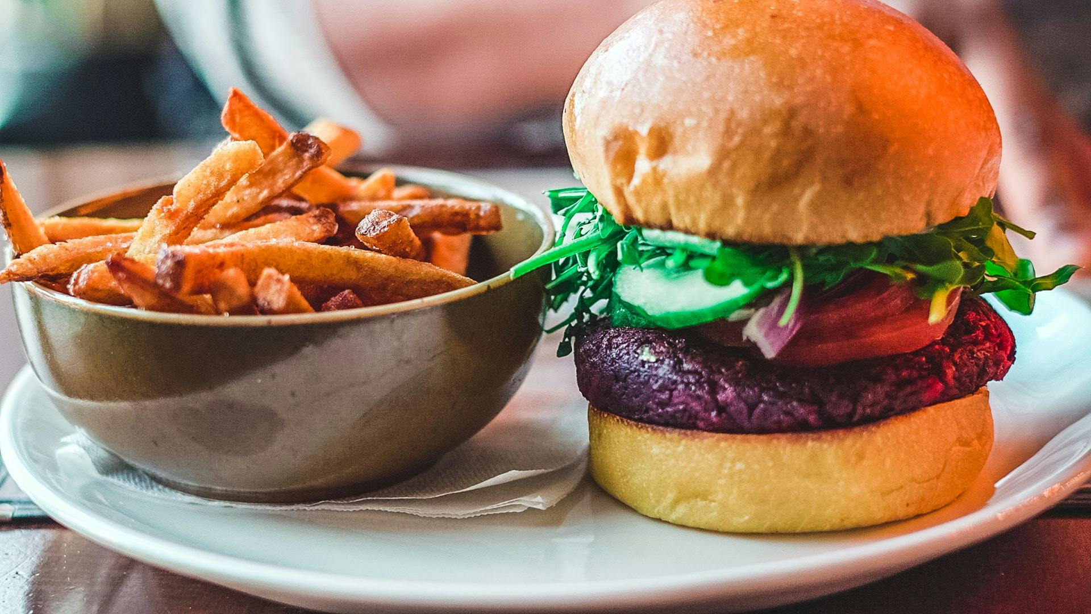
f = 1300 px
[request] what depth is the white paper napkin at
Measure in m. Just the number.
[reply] 0.346
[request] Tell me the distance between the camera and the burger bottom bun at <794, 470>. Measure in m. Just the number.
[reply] 0.307
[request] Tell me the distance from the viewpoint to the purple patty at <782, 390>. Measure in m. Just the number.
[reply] 0.307
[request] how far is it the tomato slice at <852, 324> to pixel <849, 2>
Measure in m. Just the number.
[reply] 0.081
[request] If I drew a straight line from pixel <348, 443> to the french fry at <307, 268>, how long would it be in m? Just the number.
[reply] 0.044
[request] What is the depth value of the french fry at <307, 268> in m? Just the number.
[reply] 0.309
